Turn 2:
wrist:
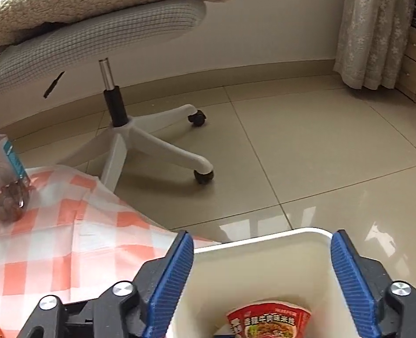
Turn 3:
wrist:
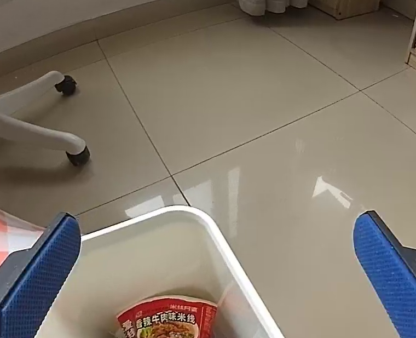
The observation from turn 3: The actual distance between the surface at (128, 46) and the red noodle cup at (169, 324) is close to 0.98 m.
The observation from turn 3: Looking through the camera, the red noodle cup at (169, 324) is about 0.43 m away.
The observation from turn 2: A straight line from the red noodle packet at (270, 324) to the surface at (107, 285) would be 0.26 m long.
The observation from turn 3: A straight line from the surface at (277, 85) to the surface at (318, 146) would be 0.25 m long.
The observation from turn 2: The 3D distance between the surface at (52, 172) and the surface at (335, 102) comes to 1.08 m.
